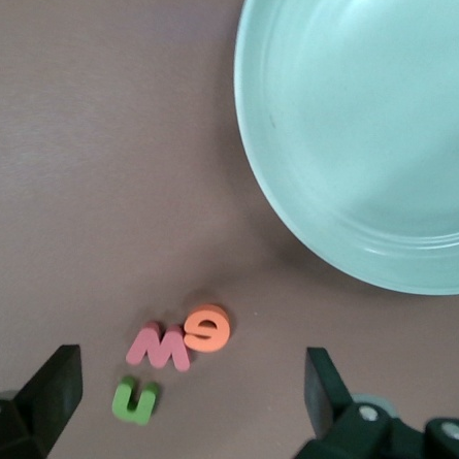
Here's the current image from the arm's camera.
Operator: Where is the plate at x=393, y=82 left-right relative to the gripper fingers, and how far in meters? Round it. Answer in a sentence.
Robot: I'd say 0.09 m to the right.
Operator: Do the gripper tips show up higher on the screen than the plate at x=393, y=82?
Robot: No.
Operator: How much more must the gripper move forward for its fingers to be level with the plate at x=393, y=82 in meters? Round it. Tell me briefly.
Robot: 0.04 m from the fingertips.
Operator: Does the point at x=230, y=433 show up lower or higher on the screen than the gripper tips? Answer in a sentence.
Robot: The point at x=230, y=433 is lower in the photo.
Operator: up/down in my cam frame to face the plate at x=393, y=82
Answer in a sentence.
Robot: Move up in the image.
